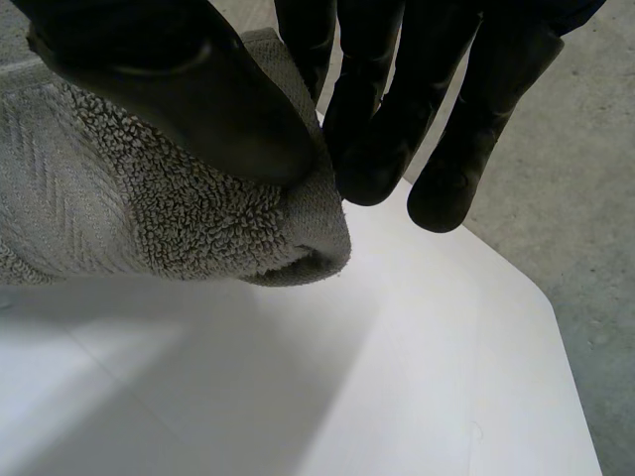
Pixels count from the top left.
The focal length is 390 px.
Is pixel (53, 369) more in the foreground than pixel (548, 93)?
Yes
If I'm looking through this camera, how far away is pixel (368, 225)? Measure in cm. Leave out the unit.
39.9
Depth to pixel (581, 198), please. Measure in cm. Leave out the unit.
54.6
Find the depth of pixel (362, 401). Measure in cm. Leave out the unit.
21.8
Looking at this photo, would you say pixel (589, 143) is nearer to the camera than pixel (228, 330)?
No
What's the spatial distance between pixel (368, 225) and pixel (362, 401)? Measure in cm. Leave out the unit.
21.0
